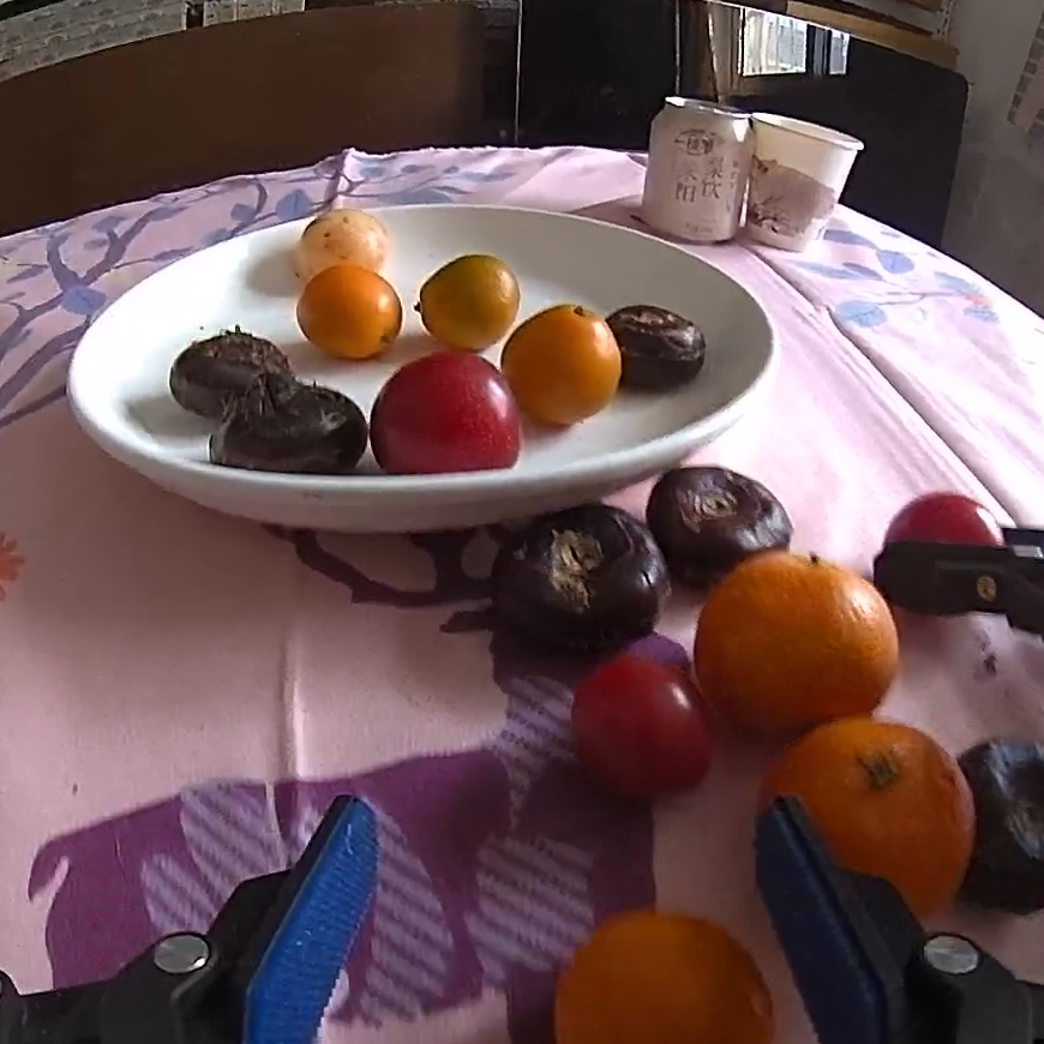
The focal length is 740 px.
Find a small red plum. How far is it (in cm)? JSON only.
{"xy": [640, 725], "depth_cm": 14.5}
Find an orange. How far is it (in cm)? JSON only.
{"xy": [663, 1015], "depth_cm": 9.7}
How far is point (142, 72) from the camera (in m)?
0.705
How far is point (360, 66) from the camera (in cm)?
83.4
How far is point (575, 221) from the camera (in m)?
0.324
